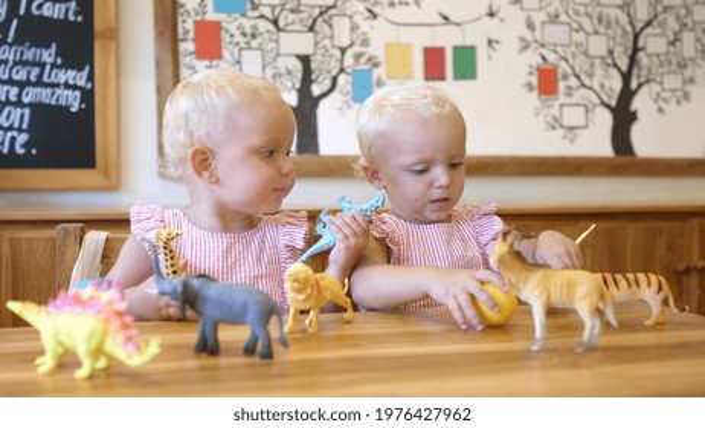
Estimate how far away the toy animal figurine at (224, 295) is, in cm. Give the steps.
Edge pixels: (143, 239), (287, 346)
True span ≈ 16.9 cm
Span in the image = √((287 − 143)² + (346 − 239)²) = 179 px
Focal length ≈ 710 px
Distance = focal length × true span ÷ span in the image = 710 × 16.9 ÷ 179 = 67.0 cm
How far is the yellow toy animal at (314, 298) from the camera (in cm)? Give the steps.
Edge pixels: (309, 265), (309, 332)
True span ≈ 7.4 cm
Span in the image = 332 − 265 = 67 px
Distance = focal length × true span ÷ span in the image = 710 × 7.4 ÷ 67 = 78.4 cm
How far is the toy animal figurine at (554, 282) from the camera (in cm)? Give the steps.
Edge pixels: (500, 234), (618, 325)
True span ≈ 15.2 cm
Span in the image = √((618 − 500)² + (325 − 234)²) = 149 px
Distance = focal length × true span ÷ span in the image = 710 × 15.2 ÷ 149 = 72.4 cm
